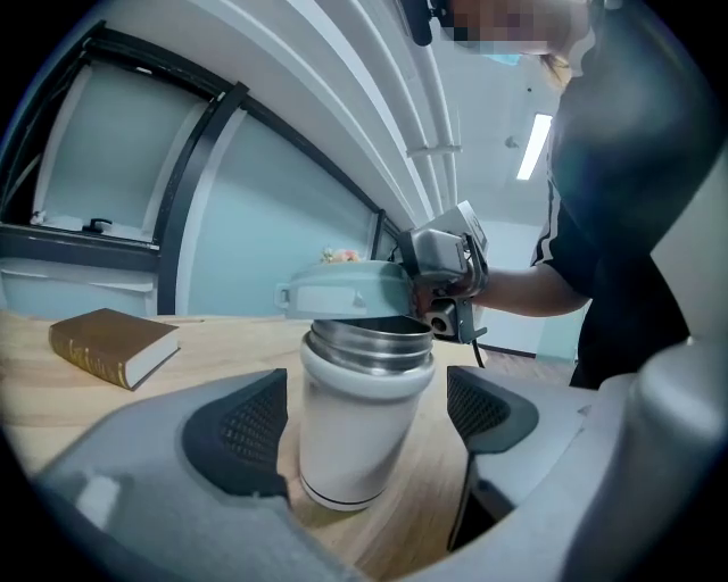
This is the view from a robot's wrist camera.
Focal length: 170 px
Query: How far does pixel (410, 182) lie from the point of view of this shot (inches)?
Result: 62.6
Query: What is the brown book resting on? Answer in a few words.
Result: On the wooden table
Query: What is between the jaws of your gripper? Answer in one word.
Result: Cup
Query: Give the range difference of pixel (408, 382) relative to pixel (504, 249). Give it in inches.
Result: -104.9
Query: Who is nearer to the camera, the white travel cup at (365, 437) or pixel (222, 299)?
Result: white travel cup at (365, 437)
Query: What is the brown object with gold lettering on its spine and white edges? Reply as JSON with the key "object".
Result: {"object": "book"}
